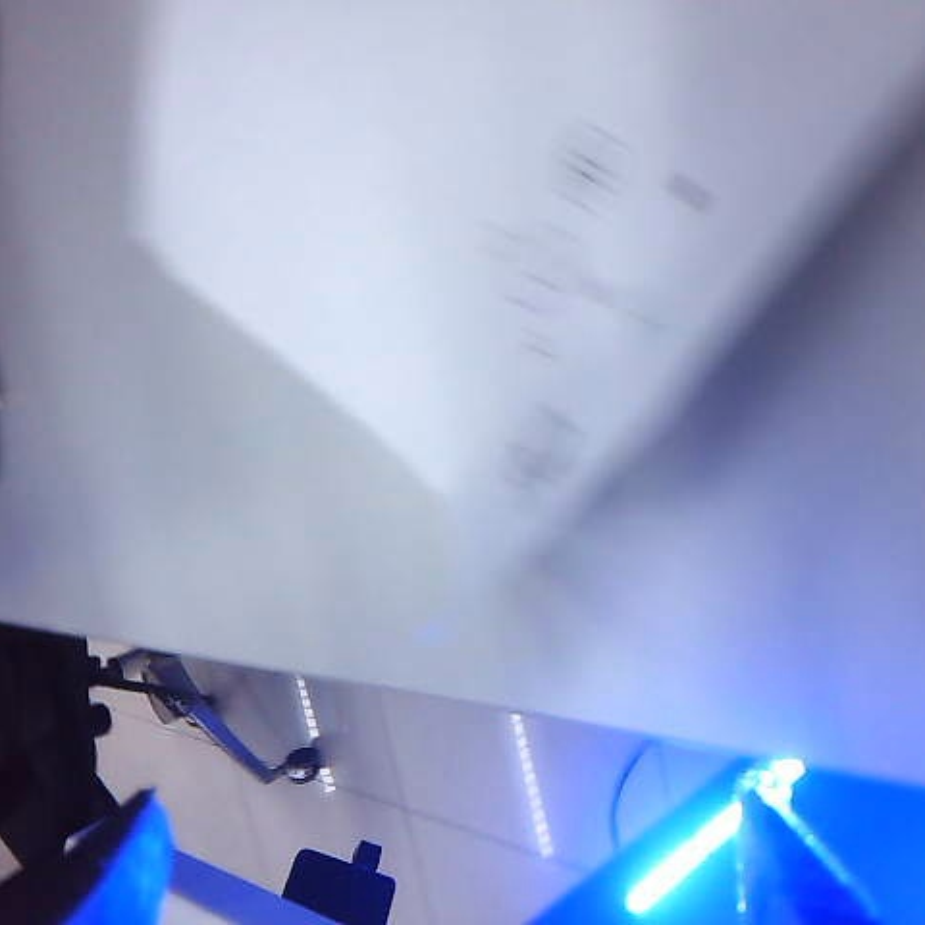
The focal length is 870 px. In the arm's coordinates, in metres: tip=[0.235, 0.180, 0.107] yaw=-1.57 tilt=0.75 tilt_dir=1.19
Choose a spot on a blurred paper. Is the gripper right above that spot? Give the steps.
Blurred paper: pixel (484, 214)
Spot straight below the gripper: (784, 581)
Offset right in the image ≈ -0.070 m
Offset up in the image ≈ 0.060 m
Image right, in the arm's axes = (cos(yaw), sin(yaw)) = (cos(-1.57), sin(-1.57)) = (0.001, -1.000)
Image up, in the arm's axes = (-sin(yaw), cos(yaw)) = (1.000, 0.001)
Move = offset right · image right + offset up · image up = -0.070 · (0.001, -1.000) + 0.060 · (1.000, 0.001) = (0.060, 0.070) m
Goal = tip + move = (0.235, 0.180) + (0.060, 0.070) = (0.295, 0.250) m
Distance to move = √(0.060² + 0.070²) = 0.092 m
Lined up (within 0.02 m)? 0.092 ≥ 0.02, so no
